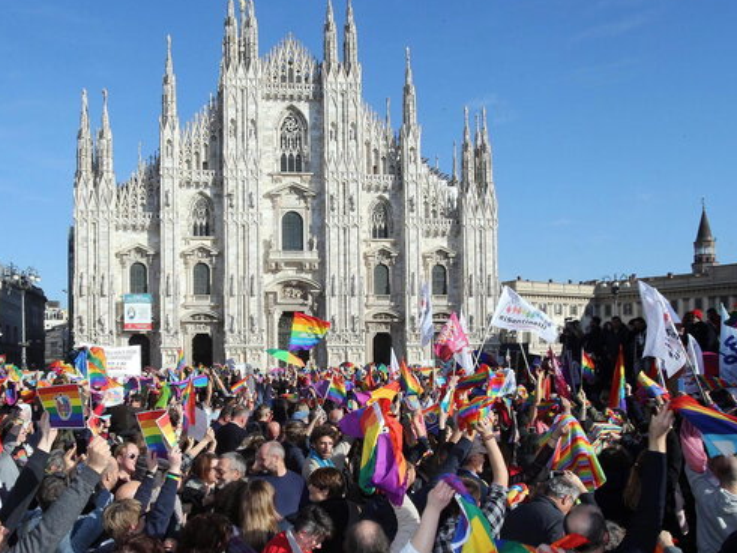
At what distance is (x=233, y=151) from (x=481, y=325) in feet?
51.1

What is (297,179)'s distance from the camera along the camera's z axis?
165ft

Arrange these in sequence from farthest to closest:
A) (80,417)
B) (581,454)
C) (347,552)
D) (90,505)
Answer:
1. (80,417)
2. (581,454)
3. (90,505)
4. (347,552)

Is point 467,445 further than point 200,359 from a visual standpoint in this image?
No

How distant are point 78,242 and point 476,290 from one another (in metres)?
20.4

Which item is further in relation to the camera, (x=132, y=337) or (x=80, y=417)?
(x=132, y=337)

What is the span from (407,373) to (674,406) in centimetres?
994

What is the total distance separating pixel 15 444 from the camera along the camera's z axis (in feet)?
26.6

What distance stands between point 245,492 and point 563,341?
49.1 ft

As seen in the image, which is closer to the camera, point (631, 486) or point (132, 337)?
point (631, 486)

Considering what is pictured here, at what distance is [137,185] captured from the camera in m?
49.0

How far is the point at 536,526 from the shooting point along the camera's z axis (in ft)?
17.5

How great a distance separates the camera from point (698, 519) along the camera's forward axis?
6163mm

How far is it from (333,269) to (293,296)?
254cm

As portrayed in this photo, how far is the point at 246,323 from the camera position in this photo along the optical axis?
4862cm

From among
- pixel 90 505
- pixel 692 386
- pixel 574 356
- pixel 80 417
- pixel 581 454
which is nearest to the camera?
pixel 90 505

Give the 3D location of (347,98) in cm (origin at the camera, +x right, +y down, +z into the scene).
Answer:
(-112, -931, 5052)

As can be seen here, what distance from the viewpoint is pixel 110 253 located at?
47.6 metres

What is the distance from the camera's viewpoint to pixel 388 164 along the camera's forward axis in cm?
5129

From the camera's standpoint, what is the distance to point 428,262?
51064 mm

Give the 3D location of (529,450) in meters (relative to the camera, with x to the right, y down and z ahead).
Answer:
(1.48, 1.60, 8.97)

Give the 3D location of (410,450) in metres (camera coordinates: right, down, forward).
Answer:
(0.38, 1.60, 8.89)

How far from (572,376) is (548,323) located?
1595 mm
